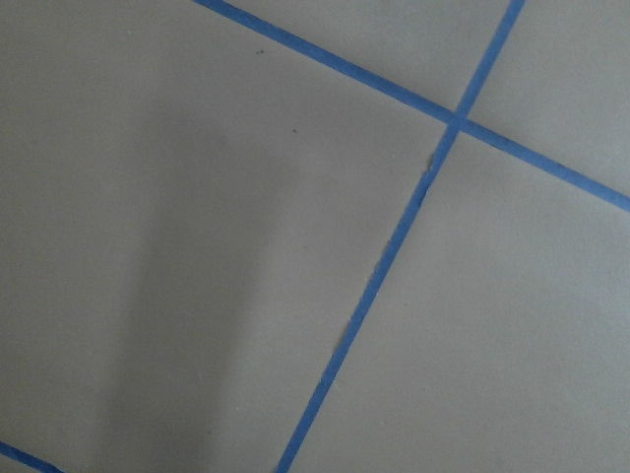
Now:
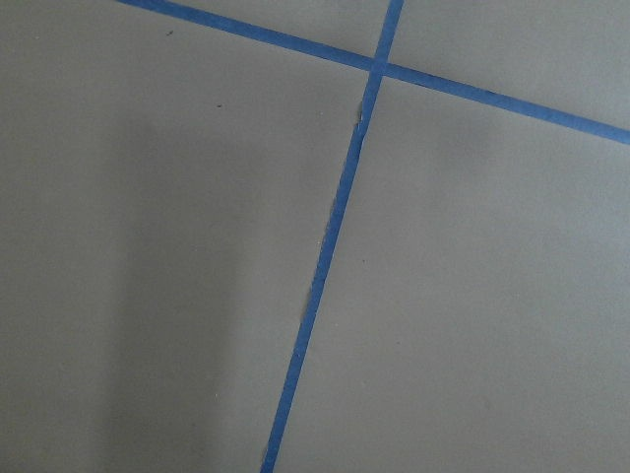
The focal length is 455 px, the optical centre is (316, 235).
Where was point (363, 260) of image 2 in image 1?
[406, 304]
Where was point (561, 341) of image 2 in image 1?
[581, 416]
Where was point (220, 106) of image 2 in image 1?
[295, 131]
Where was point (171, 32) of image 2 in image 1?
[262, 51]
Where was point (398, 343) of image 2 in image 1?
[423, 389]
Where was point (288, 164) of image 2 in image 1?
[351, 198]
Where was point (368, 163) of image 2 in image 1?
[429, 211]
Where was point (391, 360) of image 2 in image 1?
[414, 404]
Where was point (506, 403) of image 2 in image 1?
[516, 465]
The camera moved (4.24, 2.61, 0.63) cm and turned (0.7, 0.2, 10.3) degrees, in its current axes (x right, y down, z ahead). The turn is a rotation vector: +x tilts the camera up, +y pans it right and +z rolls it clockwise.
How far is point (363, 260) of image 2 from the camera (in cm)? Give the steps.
Same point in image 1: (406, 304)
Lens distortion: small
Without the rotation = (406, 304) rotated by (-0.7, -0.2, -10.3) degrees = (416, 293)
Parallax in x = 416 - 363 = 53 px
Pixels from centre = 416 - 316 = 100 px
Depth = (focal length * move right - pixels from centre * move ahead) / parallax = (455 * 4.24 - 100 * 0.63) / 53 = (1929.2 - 63) / 53 = 1866.2 / 53 = 35.2 cm
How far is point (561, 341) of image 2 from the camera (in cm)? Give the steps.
Same point in image 1: (581, 416)
Lens distortion: small
Without the rotation = (581, 416) rotated by (-0.7, -0.2, -10.3) degrees = (609, 372)
Parallax in x = 609 - 561 = 48 px
Pixels from centre = 609 - 316 = 293 px
Depth = (focal length * move right - pixels from centre * move ahead) / parallax = (455 * 4.24 - 293 * 0.63) / 48 = (1929.2 - 184.59) / 48 = 1744.61 / 48 = 36.3 cm
